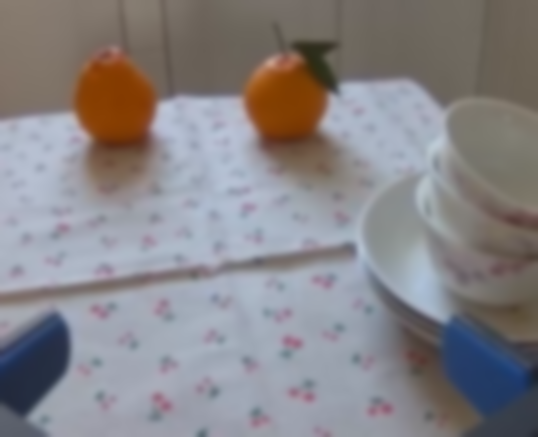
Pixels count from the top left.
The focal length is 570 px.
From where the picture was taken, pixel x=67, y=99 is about 118.5 cm away.
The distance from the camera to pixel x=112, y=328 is 35.6 cm.
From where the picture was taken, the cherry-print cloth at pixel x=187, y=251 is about 42.0 cm away.
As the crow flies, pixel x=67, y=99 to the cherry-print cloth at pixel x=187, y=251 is 90.0 cm.
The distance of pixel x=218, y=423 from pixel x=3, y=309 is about 17.7 cm.
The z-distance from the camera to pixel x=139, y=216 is 45.8 cm.
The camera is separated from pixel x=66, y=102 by 118.9 cm.
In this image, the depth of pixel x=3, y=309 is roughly 36.6 cm.
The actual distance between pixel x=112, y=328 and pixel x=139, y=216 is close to 12.5 cm.
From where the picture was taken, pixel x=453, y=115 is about 31.5 cm away.
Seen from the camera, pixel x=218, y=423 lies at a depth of 29.8 cm.
